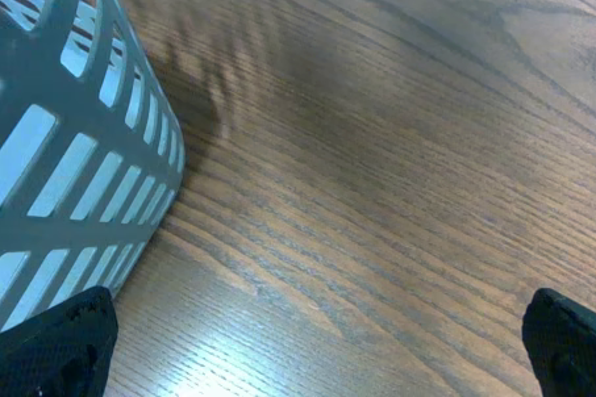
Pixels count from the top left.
Query: Give the horizontal offset in the image from the fingertips to the grey basket @ (40, 147).
Result: left: 0.064 meters
Query: In gripper-forward terms, how far away is the grey basket @ (40, 147) from the tips?
Result: 0.019 meters
